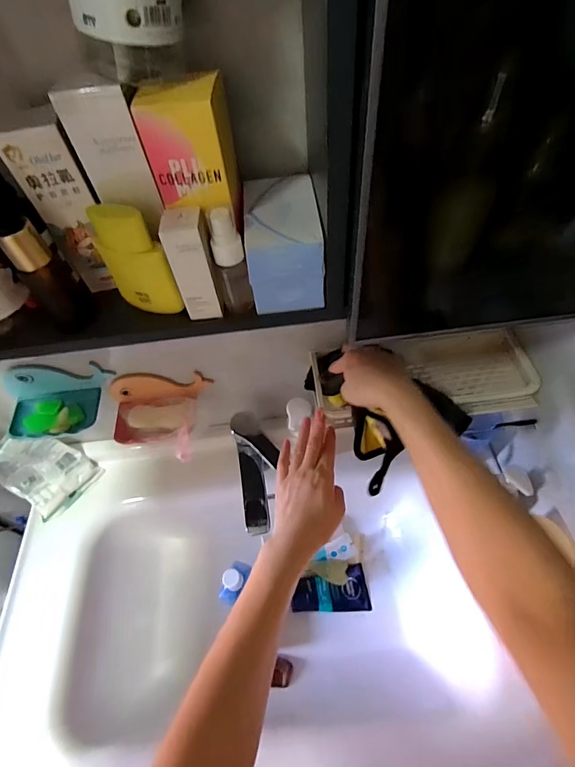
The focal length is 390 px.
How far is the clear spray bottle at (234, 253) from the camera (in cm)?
32.5
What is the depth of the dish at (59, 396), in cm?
56.6
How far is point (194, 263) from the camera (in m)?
0.310
